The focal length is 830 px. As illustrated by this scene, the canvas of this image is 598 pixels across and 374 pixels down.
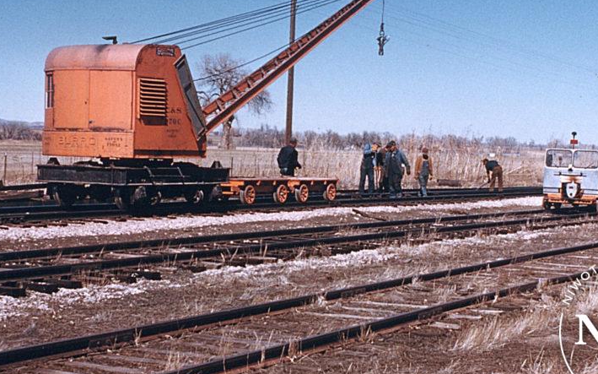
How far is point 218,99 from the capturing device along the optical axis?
2160 centimetres

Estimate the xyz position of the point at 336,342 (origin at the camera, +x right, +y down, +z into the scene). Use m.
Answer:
(0.35, 1.41, 7.60)

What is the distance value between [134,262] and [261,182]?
10402mm

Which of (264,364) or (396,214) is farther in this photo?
(396,214)

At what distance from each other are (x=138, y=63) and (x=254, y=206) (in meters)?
5.40

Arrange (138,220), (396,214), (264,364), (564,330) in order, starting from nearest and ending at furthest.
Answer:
1. (264,364)
2. (564,330)
3. (138,220)
4. (396,214)

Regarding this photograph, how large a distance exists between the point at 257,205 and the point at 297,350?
14756 millimetres

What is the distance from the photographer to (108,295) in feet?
31.4

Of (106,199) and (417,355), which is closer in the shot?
(417,355)

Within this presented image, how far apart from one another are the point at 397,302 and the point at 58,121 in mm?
11323

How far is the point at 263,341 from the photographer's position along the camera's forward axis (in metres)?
7.53

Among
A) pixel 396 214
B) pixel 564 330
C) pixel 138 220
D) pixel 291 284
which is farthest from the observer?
pixel 396 214

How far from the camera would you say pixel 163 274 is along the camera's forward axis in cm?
1098

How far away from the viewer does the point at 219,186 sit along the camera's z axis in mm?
20303

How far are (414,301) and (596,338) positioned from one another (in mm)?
2320

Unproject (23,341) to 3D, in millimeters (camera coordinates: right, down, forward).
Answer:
(-2442, 1365, 7336)

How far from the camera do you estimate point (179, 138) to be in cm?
1906

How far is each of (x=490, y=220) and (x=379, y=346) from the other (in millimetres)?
14332

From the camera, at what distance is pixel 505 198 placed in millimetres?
30273

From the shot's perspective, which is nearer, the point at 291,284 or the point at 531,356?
the point at 531,356

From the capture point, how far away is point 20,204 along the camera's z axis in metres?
20.3

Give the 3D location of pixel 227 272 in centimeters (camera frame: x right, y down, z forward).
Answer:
(-99, 117, 1140)

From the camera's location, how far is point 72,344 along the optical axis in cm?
684
